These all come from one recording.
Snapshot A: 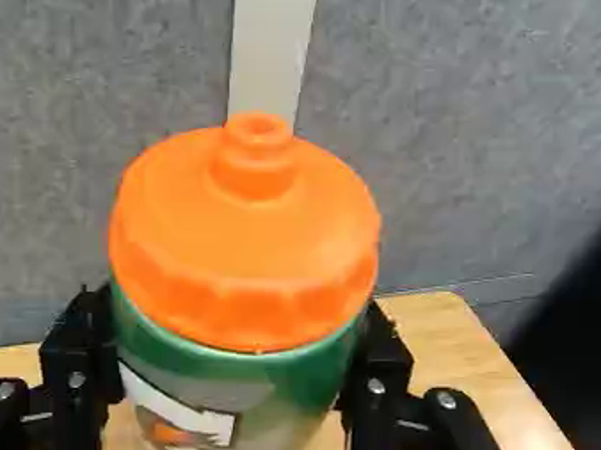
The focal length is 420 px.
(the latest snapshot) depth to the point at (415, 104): 11 inches.
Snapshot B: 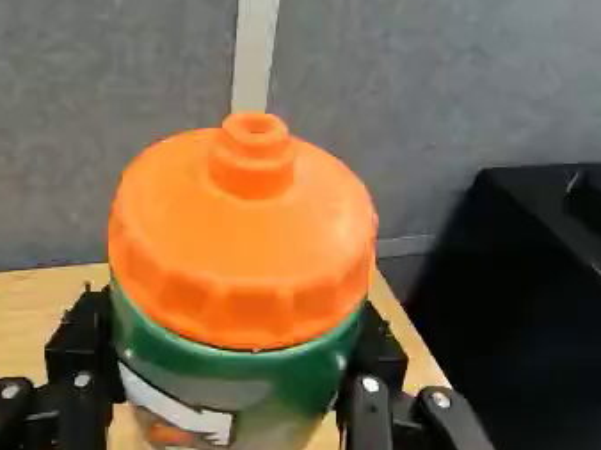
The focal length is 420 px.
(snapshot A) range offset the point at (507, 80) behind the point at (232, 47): 3 inches.
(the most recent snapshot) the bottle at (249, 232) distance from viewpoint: 4 inches.
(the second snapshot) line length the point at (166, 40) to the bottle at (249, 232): 15 inches.
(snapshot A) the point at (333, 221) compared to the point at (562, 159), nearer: The point at (333, 221).
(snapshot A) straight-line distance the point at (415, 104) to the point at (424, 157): 2 inches.
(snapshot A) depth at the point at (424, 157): 12 inches.
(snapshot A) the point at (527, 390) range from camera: 13 inches.
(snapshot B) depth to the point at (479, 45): 21 inches.
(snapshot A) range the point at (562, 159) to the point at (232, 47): 11 inches.
